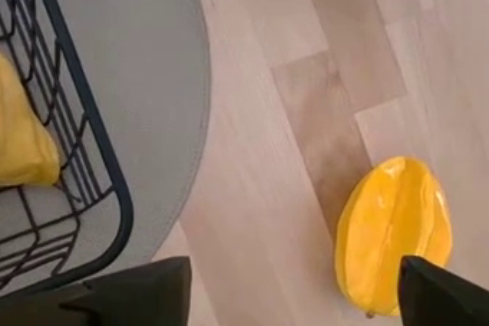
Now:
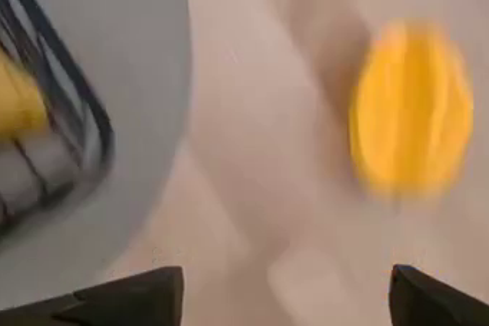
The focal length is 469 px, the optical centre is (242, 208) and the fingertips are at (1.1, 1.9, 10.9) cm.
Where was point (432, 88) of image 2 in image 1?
[421, 211]
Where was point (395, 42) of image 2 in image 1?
[392, 165]
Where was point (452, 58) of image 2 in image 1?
[439, 193]
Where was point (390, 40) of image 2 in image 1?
[388, 165]
